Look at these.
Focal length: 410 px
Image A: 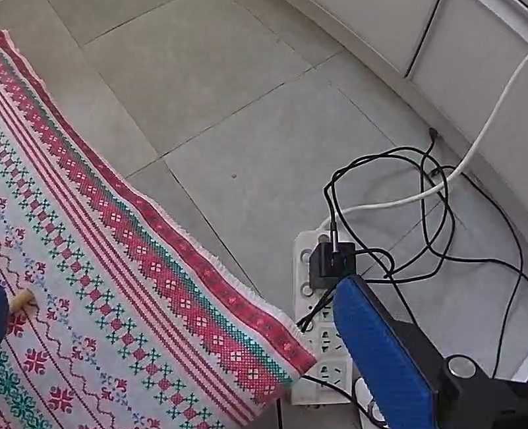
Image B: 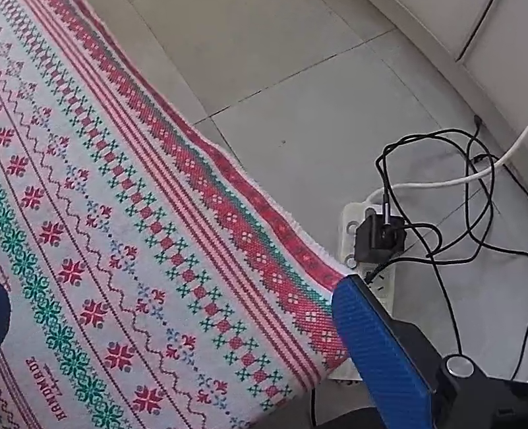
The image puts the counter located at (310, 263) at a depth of 244 mm.
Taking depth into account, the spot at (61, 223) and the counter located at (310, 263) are 152 mm apart.
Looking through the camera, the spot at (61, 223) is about 224 mm away.
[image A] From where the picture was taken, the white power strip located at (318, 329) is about 461 mm away.
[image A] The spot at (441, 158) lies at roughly 595 mm from the camera.
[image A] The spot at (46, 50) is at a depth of 635 mm.
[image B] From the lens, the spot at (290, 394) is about 208 mm away.
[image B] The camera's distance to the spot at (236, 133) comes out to 552 mm.
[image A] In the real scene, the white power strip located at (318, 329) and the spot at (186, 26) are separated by 554 mm, point to point.
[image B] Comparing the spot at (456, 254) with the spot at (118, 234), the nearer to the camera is the spot at (118, 234).
